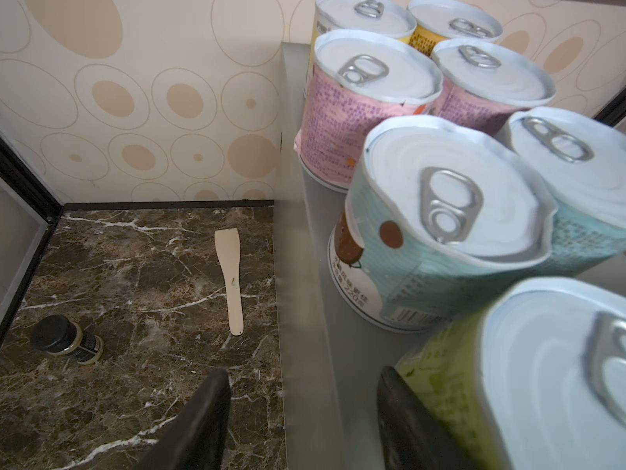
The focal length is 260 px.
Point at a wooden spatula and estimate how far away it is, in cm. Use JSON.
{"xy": [230, 285], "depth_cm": 50.0}
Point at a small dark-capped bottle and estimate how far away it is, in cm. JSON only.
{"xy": [65, 340], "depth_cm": 33.3}
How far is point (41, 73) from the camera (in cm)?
39.4
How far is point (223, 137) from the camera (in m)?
0.520
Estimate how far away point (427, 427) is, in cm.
6.7
